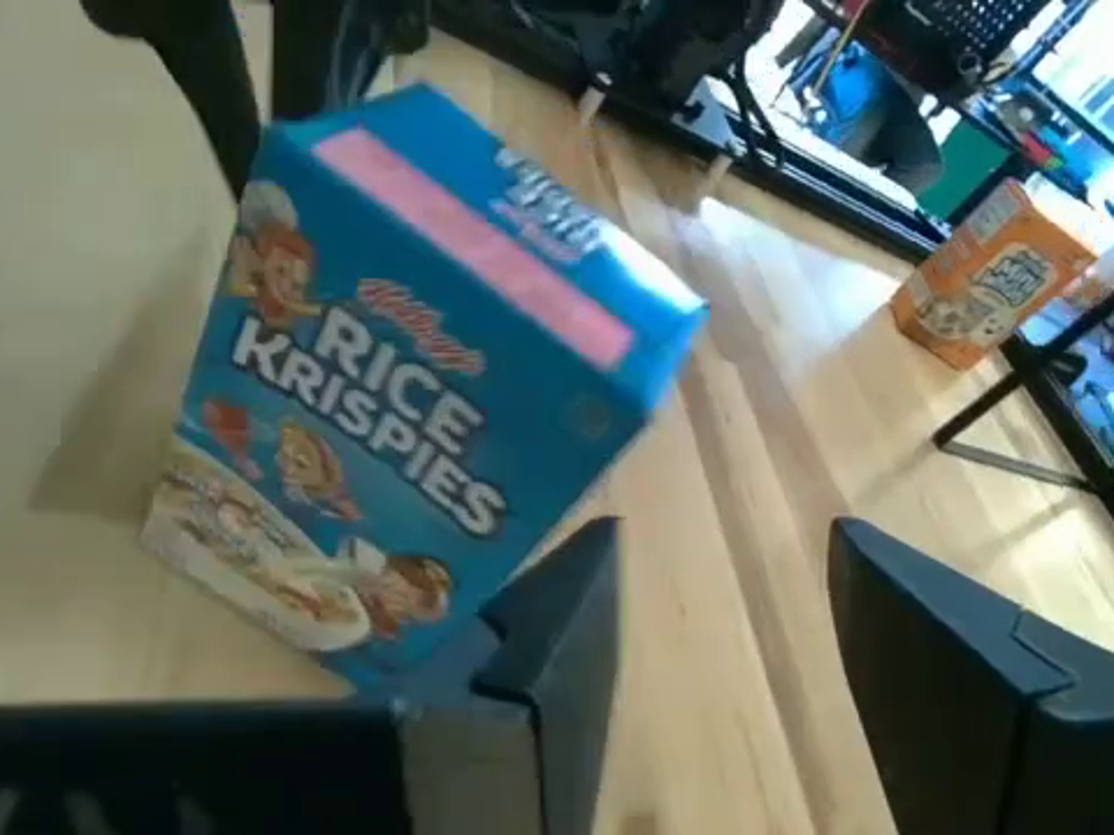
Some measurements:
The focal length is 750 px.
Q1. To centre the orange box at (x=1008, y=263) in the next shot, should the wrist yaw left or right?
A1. right

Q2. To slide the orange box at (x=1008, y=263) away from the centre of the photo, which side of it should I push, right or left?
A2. left

